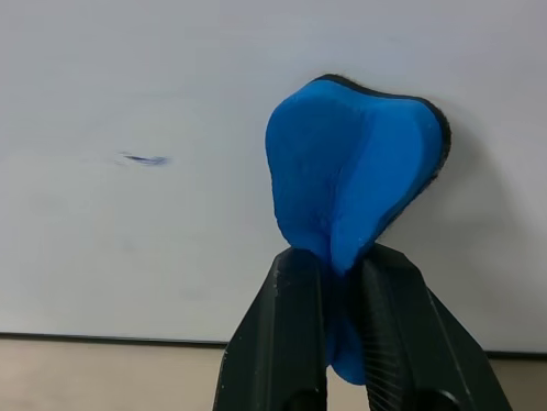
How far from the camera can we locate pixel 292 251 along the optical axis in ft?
0.289

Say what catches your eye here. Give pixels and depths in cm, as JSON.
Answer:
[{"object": "eraser", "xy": [355, 169], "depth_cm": 8.6}]

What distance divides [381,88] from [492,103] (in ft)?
0.070

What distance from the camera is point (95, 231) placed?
12.2cm

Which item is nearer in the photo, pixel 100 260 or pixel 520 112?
pixel 520 112

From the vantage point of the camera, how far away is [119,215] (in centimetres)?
11.7

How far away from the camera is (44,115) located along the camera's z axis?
101 millimetres

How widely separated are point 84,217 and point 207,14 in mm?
67

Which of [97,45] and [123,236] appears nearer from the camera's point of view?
[97,45]

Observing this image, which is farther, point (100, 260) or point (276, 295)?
point (100, 260)

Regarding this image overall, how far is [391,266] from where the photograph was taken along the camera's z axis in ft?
0.264

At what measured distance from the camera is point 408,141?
0.081m

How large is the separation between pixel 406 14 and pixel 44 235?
0.112 m

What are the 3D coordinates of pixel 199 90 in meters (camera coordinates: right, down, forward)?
(-0.016, -0.024, 0.092)

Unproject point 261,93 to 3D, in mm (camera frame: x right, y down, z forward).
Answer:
(-2, -23, 89)

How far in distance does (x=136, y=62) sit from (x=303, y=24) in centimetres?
3.5

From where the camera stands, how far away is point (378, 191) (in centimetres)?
8.4

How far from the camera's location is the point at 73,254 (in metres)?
0.130
